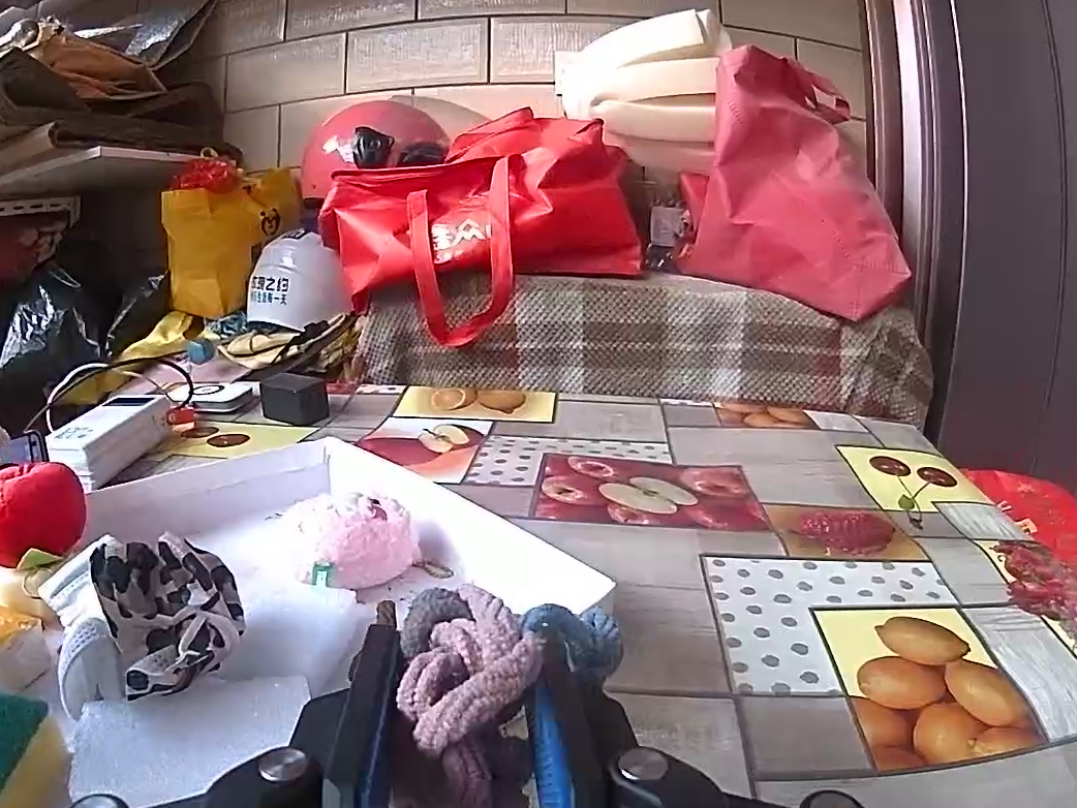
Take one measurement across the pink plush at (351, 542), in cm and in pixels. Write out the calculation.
Physical size ≈ 6.2 cm
Endpoints: (291, 542), (416, 542)
Size in the image = 416 − 291 = 125 px
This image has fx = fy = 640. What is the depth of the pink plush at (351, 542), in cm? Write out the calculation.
Depth = focal length × physical size / size in the image = 640 × 6.2 / 125 = 31.7 cm
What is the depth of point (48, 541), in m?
0.273
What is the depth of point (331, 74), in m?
1.025
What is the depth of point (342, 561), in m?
0.300
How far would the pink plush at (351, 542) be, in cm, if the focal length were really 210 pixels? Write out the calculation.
Depth = focal length × physical size / size in the image = 210 × 6.2 / 125 = 10.4 cm
